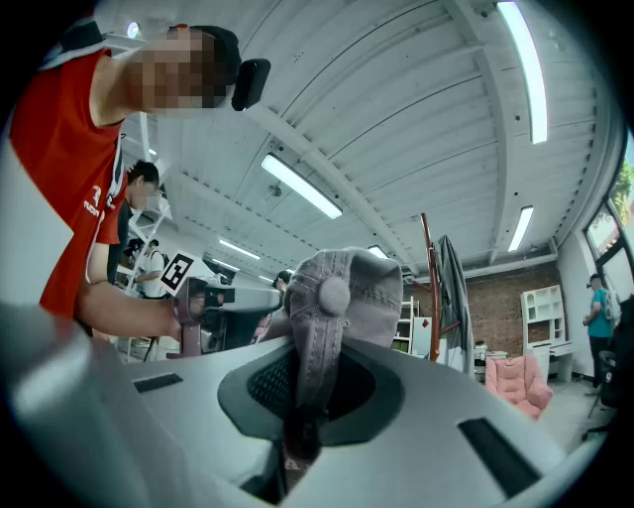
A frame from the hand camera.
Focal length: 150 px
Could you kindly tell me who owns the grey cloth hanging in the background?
I'm sorry, but I can't tell from the photo who owns the hanging cloth.

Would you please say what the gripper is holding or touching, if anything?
The gripper appears to be holding a greyish-pink fabric cap with a button on top.

please estimate depth for the point at (218, 264)
[centimetres] No need to be exact. Leave out the unit.
433

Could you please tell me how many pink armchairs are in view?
There is one pink armchair in view.

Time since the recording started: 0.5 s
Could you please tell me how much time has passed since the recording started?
0.5 s

What depth does the camera see the grey garment at (453, 287) at? [centimetres] No need to be exact. Leave out the unit.
47

